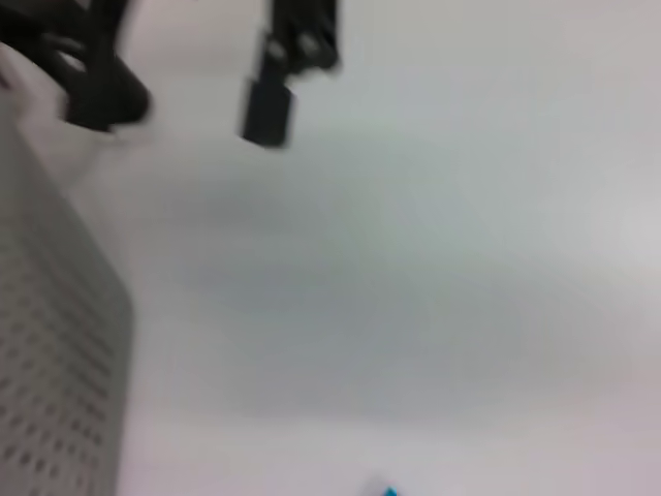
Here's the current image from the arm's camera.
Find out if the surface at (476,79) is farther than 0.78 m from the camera Nope.
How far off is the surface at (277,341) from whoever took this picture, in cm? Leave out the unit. 32.5
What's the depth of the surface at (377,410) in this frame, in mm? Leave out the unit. 301
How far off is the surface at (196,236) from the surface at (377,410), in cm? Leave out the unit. 14.6
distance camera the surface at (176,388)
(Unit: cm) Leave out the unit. 31.9
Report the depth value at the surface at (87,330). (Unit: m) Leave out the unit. 0.269
